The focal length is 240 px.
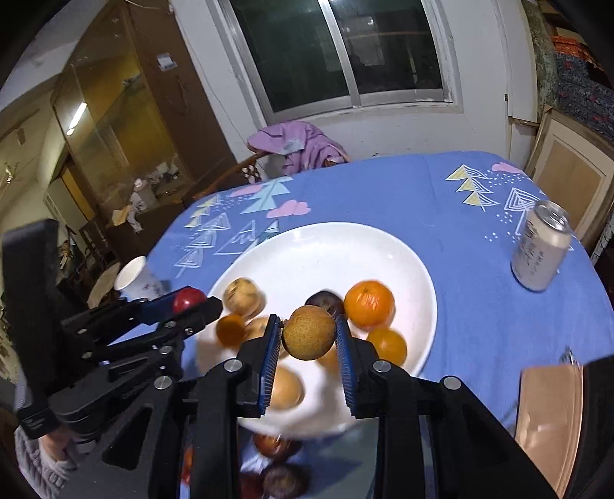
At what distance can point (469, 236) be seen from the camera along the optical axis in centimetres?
26.7

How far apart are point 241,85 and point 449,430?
150.4 cm

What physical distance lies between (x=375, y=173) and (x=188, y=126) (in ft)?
3.552

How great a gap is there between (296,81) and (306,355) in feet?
4.847

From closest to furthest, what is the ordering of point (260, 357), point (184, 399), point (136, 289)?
point (184, 399) → point (260, 357) → point (136, 289)

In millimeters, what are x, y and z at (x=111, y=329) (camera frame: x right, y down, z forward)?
(-149, 51, 127)

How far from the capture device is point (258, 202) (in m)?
0.491

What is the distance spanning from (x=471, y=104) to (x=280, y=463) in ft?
4.834

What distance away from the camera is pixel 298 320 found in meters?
0.111

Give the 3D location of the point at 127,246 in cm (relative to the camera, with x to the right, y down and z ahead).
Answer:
(-130.0, -11.2, 134.1)

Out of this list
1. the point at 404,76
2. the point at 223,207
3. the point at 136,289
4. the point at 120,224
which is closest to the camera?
the point at 136,289

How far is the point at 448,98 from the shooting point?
0.893m

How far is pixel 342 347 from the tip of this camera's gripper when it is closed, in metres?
0.039

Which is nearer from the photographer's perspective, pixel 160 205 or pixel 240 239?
pixel 240 239

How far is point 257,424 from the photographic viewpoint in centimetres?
15.4

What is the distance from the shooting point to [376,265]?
269mm

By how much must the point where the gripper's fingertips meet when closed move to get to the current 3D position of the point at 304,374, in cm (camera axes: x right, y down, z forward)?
(-0.4, 7.0, 7.8)

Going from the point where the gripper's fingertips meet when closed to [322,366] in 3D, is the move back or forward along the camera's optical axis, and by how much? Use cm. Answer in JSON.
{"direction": "forward", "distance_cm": 7.9}

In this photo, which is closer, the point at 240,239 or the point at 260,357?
the point at 260,357

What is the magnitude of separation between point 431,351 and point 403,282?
0.258 ft

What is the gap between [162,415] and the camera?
4.7 centimetres

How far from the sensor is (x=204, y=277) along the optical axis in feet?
1.225

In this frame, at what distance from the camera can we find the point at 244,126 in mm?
1214

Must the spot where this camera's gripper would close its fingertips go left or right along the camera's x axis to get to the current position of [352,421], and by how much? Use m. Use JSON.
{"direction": "right", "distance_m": 0.030}

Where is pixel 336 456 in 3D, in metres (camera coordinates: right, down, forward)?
(0.024, 0.164, 0.149)

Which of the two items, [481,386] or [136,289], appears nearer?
[481,386]

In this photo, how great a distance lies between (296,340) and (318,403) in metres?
0.116
